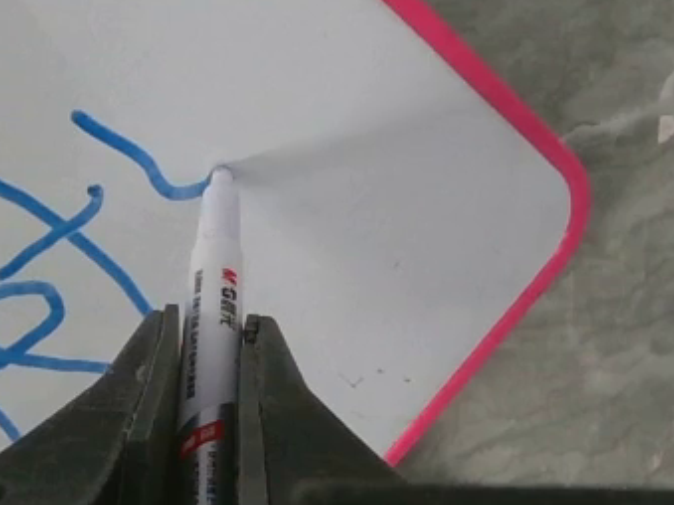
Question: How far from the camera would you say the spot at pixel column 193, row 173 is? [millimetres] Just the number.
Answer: 179

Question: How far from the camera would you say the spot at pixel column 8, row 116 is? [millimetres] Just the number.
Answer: 154

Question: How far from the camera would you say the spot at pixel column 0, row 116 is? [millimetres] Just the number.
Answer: 153

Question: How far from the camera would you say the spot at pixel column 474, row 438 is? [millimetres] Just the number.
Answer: 282

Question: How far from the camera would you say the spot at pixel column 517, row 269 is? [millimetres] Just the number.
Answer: 243

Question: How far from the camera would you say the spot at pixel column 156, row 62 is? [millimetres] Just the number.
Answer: 162

